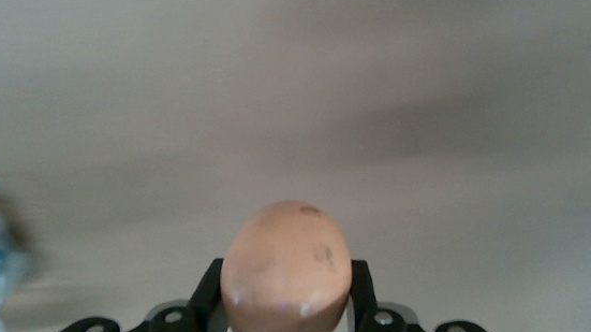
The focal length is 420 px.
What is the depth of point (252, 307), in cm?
12.4
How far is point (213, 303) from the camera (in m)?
0.131
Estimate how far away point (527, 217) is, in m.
0.337
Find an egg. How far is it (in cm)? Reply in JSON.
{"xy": [285, 278], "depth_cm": 12.6}
